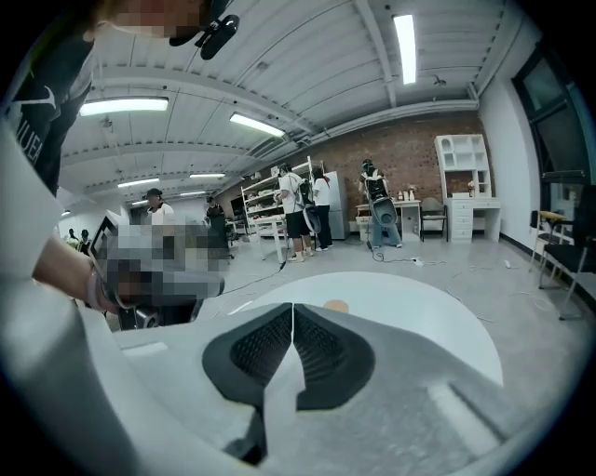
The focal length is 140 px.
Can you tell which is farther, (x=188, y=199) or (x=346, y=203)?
(x=188, y=199)

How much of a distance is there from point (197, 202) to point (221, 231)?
12.555ft

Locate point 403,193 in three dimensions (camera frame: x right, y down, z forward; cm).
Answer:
(229.4, -86.5, 249.1)

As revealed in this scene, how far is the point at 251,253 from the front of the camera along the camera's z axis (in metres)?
3.338

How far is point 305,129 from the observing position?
2.901 metres

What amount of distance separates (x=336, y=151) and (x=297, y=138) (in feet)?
3.523

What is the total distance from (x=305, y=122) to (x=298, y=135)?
0.454 meters

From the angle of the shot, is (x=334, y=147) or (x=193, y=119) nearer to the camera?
(x=193, y=119)

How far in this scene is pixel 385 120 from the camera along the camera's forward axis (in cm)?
221.3

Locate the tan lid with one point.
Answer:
(337,306)

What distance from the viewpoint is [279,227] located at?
269.6 centimetres

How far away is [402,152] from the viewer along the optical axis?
2.305 meters

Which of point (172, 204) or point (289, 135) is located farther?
point (172, 204)

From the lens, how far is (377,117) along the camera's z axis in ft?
6.988

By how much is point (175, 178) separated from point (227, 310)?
5.171 m

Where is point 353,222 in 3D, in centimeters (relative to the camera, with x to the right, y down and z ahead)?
(146.8, -30.4, 338.8)

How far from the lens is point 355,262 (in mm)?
1937

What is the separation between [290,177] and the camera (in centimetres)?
209.7
